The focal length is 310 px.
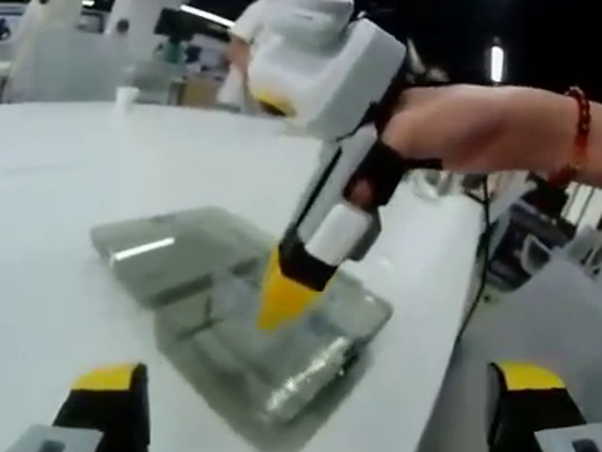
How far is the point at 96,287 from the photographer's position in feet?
0.725

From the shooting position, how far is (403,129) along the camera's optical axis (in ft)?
0.474

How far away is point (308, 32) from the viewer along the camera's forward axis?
130mm

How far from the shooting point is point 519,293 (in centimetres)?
30.5

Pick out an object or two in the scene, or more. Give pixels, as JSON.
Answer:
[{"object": "box", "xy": [236, 334]}]

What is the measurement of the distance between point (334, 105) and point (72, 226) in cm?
30.4

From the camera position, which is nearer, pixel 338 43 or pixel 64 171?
pixel 338 43

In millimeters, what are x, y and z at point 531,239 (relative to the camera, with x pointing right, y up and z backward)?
(1965, -105, -2119)

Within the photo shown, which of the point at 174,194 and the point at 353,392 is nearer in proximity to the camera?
the point at 353,392

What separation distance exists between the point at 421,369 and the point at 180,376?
22.0 cm

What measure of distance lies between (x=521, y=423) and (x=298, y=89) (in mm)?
165

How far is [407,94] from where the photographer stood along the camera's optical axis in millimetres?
149

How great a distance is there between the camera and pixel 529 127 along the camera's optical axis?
0.139 metres

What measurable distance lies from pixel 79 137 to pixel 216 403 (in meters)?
0.604

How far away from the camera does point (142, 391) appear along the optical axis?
0.081 m

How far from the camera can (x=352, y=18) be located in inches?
5.41

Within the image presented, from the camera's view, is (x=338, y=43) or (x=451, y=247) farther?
(x=451, y=247)

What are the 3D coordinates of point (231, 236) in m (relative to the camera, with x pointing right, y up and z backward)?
(-0.075, -0.011, -0.327)
